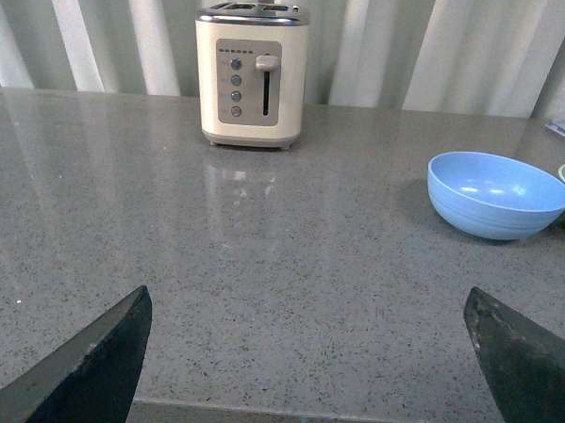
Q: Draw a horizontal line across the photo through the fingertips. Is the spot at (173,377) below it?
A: Yes.
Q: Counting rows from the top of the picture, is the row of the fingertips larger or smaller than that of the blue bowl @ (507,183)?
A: Larger.
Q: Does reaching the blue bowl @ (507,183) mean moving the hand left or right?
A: Right.
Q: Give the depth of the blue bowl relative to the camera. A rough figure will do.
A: Roughly 429 mm.
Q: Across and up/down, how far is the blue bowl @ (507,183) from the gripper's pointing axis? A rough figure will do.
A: Right 266 mm; down 107 mm.
